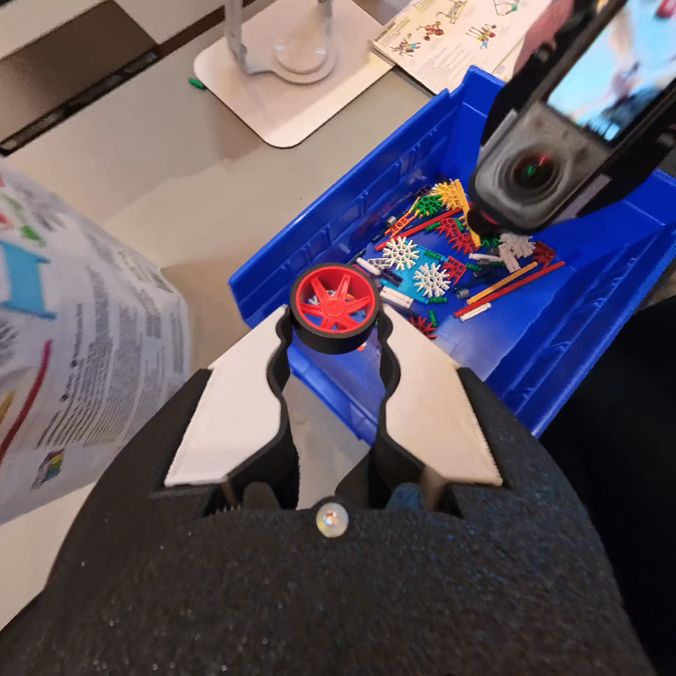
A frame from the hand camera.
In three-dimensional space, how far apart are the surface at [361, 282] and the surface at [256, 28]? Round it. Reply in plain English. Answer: Measured in 3D, the distance from the surface at [361, 282] to the surface at [256, 28] is 43 cm.
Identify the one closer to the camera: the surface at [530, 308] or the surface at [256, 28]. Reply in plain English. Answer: Depth-wise, of the surface at [530, 308] and the surface at [256, 28], the nearer is the surface at [530, 308].
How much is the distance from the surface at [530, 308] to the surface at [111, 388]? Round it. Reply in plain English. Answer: From the surface at [530, 308] to the surface at [111, 388] it is 36 cm.
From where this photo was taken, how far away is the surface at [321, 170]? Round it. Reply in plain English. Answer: The camera sees the surface at [321, 170] at a depth of 33 cm.
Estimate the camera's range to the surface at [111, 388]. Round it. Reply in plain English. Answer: Measured from the camera, the surface at [111, 388] is 17 cm away.
